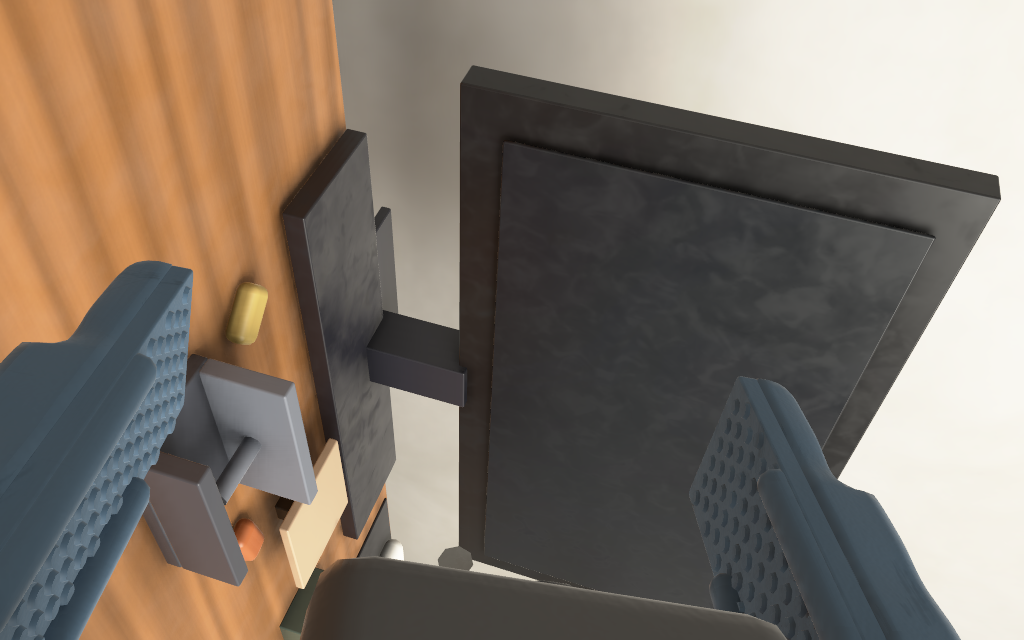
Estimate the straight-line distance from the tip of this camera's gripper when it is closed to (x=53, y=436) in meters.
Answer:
0.071

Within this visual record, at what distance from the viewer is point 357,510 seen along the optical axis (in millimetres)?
1089

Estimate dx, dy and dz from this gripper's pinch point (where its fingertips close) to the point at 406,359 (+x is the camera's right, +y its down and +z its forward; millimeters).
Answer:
(-106, 31, 799)

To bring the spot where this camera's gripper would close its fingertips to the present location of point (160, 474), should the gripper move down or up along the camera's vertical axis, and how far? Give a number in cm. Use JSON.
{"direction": "down", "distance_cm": 9.1}

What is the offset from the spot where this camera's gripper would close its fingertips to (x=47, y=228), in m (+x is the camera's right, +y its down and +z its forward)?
(-0.243, -0.062, 0.321)

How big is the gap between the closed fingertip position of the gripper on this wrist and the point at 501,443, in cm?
87.1

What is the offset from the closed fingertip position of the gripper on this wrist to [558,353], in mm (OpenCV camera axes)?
(56, 21, 719)

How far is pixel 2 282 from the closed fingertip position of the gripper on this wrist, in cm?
39.4

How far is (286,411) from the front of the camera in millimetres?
646

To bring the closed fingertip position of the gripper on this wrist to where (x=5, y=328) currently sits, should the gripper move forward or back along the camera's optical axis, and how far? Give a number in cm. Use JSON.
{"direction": "forward", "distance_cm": 30.9}

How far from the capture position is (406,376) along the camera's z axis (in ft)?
3.212

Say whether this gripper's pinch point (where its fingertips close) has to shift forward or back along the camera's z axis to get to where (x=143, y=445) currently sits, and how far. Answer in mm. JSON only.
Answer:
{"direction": "back", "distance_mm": 24}

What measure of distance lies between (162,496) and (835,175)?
1.762 feet

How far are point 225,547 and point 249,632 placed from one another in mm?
315

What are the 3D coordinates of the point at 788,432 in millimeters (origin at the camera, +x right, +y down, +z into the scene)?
(45, 18, 142)

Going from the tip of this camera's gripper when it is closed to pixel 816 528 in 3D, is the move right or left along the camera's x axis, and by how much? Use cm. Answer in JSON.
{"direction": "right", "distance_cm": 5.1}

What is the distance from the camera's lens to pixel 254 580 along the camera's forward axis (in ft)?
2.924

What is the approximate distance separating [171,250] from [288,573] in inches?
19.96

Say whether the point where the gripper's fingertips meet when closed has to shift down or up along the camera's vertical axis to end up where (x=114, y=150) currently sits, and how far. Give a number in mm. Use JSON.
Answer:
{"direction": "up", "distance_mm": 112}

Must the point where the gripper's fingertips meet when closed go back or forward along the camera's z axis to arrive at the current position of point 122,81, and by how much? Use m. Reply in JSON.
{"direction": "forward", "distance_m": 0.349}
